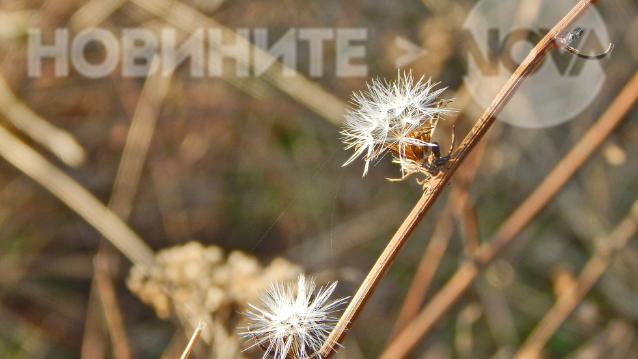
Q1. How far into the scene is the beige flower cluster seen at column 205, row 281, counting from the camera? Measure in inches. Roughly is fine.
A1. 6 in.

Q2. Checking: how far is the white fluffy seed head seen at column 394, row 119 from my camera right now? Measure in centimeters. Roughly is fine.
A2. 9 cm.

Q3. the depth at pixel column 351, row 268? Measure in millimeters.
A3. 159 mm.

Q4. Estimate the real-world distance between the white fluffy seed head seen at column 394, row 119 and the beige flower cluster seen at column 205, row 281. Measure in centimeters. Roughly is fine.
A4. 8 cm.

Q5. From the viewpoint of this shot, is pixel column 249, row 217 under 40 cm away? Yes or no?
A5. Yes.

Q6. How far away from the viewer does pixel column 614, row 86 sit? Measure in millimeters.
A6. 162 mm.

